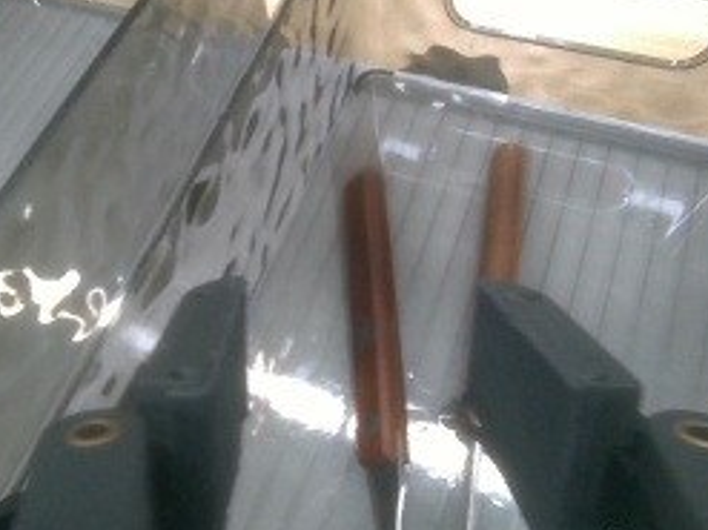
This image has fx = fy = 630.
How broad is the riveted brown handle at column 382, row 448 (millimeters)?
Approximately 15mm.
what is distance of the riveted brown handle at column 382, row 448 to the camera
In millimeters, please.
The depth is 183mm.
